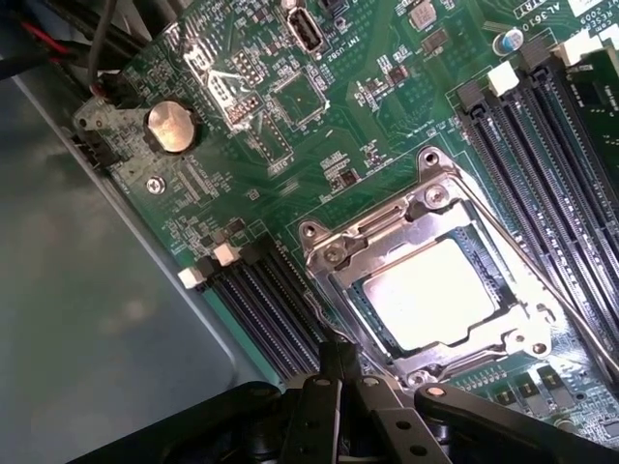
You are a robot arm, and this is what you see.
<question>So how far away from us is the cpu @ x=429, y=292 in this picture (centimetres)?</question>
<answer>The cpu @ x=429, y=292 sits about 15.3 cm away.</answer>
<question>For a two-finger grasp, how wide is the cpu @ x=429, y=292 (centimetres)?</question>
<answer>Around 4.2 cm across.</answer>
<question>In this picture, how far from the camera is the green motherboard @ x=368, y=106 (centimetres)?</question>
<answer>About 14.1 cm from the camera.</answer>
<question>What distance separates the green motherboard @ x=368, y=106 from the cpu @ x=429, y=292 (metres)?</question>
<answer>Roughly 0.076 m in a straight line.</answer>
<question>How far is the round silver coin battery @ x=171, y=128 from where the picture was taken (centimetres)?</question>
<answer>Somewhere near 15.1 cm.</answer>
